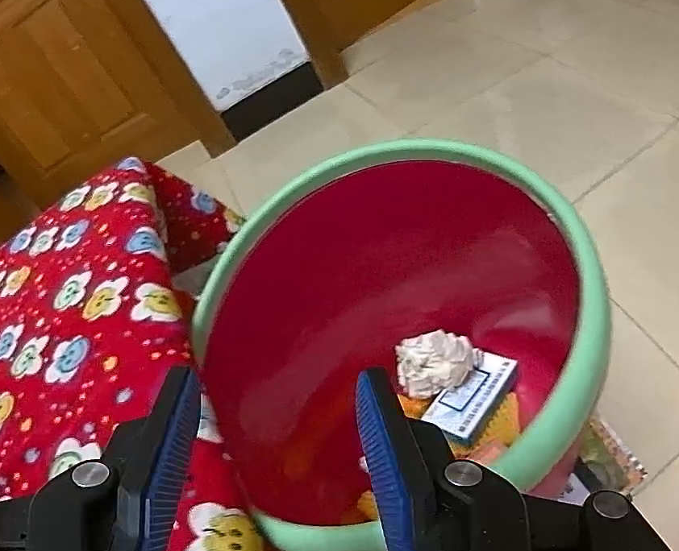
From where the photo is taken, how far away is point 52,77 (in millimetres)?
1449

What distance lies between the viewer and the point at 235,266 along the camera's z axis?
0.327 metres

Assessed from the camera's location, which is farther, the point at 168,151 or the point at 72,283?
the point at 168,151

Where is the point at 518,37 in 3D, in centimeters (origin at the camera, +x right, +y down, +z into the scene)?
(59.9, -75.6, 141.0)

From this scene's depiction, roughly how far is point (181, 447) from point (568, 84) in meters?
1.362

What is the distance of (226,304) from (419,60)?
1.455m

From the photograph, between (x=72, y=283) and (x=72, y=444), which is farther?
(x=72, y=283)

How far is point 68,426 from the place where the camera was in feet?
0.769

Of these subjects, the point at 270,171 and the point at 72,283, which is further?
the point at 270,171

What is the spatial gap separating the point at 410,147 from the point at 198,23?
130.9 cm

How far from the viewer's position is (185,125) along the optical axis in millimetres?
1678

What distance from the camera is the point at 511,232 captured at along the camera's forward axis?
29.7 cm

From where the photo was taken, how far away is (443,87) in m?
1.374

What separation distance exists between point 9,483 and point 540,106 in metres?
1.290

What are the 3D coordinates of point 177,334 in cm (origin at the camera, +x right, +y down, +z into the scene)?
(-8.9, 3.3, 26.3)

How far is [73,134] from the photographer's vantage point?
63.72 inches

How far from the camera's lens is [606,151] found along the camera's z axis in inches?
38.14

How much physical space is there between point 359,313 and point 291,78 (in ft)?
4.406

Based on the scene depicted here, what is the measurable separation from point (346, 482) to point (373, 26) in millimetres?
1883

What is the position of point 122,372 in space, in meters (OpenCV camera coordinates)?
(-0.115, 0.054, 0.246)

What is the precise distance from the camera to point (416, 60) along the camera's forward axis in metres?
1.538

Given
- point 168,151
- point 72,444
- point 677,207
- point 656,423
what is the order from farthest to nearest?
point 168,151
point 677,207
point 656,423
point 72,444

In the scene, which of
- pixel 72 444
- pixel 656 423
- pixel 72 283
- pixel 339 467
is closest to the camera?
pixel 72 444
